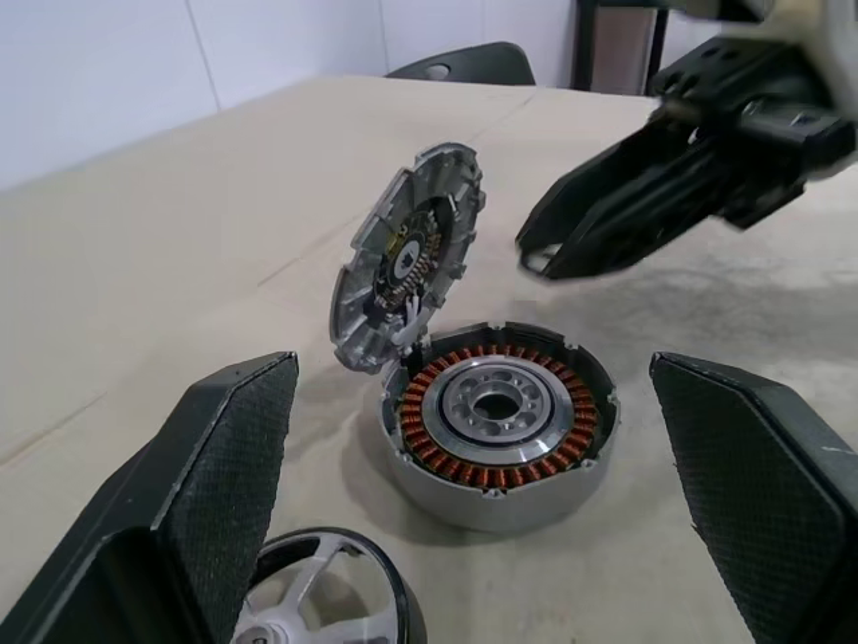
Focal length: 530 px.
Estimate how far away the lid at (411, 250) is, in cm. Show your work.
True span ≈ 8.3 cm
Opposite edges: (339, 359), (475, 154)
Span in the image = √((475 − 339)² + (359 − 154)²) = 246 px
Depth = focal length × true span / span in the image = 530 × 8.3 / 246 = 17.9 cm
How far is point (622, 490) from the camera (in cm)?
18.5
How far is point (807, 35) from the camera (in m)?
0.152
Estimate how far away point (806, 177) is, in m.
0.153
